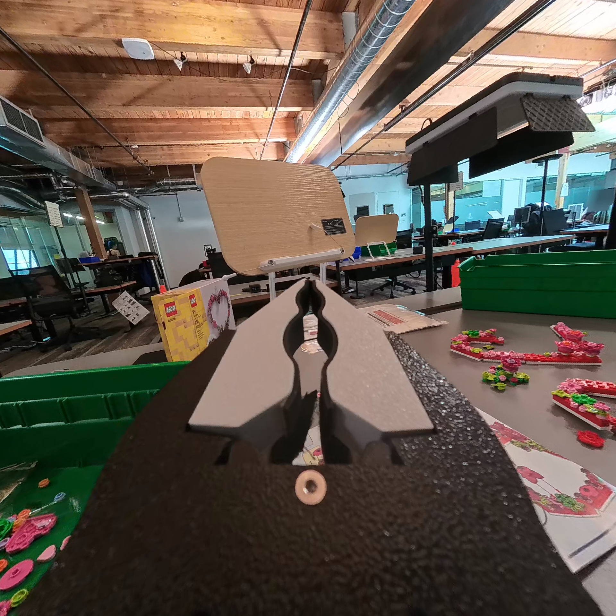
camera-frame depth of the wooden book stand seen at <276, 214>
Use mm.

544

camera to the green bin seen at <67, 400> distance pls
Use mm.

253

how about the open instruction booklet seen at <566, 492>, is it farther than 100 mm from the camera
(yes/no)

yes

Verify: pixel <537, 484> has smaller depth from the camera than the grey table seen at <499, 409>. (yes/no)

yes

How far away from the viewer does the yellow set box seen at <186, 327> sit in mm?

414

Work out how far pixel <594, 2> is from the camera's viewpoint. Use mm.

3204

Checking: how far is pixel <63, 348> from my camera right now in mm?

3399

